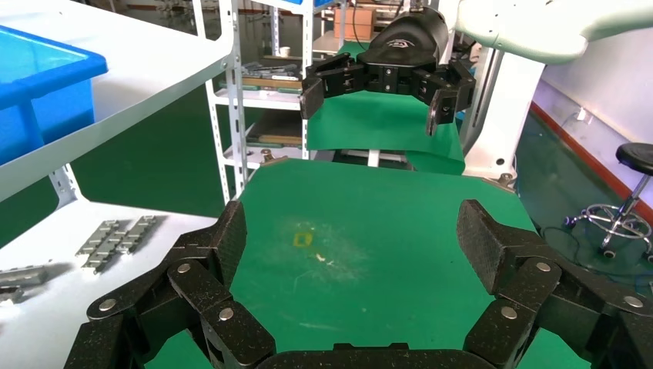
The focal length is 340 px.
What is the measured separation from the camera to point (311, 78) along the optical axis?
0.991 ft

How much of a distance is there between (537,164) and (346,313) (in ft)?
9.626

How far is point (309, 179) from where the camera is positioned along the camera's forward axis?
0.768 metres

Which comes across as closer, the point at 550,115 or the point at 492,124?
the point at 492,124

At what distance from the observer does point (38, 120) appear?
0.258m

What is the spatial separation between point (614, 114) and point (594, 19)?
2906 mm

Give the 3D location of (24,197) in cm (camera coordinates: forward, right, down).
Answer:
(202.6, -184.8, 5.2)

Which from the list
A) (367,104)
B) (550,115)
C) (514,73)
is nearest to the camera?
(367,104)

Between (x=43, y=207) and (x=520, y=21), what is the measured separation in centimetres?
247.2

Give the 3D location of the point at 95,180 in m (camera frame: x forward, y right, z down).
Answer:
(2.186, -1.527, -0.056)

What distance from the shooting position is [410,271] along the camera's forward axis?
0.553m

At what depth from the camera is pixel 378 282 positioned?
20.90 inches

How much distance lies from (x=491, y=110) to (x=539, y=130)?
6.553 ft

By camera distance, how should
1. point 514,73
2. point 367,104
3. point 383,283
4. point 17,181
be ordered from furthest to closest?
point 514,73 → point 367,104 → point 383,283 → point 17,181

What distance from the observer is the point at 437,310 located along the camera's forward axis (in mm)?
493

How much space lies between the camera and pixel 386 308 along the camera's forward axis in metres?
0.490

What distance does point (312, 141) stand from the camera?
1458 mm

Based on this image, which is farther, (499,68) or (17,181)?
(499,68)

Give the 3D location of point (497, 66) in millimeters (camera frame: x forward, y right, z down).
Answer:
(1825, 931, -672)

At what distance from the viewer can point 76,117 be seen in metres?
0.291

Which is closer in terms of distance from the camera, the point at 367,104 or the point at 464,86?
the point at 464,86

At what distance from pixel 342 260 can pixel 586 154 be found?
3.180 meters

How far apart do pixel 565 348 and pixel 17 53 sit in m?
0.701
